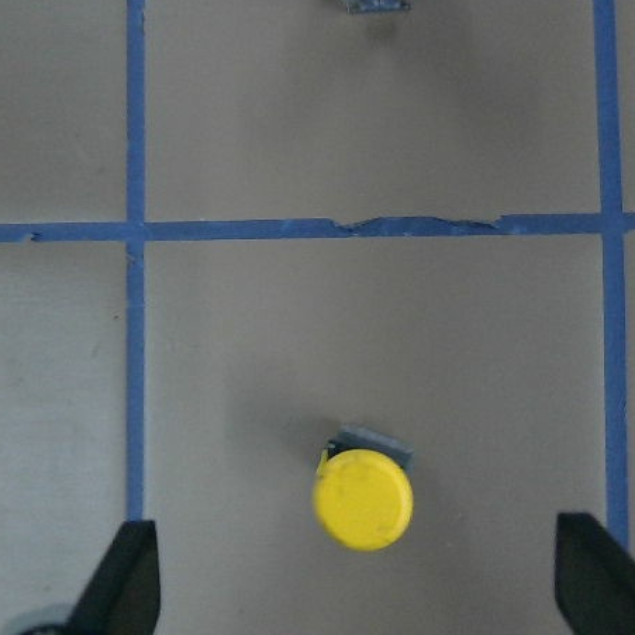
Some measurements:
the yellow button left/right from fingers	right: 12 mm
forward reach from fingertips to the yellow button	108 mm
